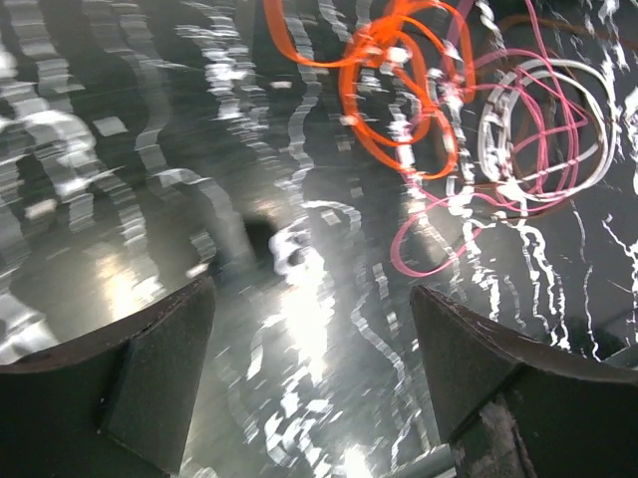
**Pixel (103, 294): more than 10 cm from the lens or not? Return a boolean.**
true

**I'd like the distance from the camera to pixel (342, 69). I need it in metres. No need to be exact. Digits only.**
0.25

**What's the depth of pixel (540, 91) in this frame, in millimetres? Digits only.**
294

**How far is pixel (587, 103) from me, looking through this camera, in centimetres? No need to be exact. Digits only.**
31

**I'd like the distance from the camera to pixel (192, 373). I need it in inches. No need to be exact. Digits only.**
5

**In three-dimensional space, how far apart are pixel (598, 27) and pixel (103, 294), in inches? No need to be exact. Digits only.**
16

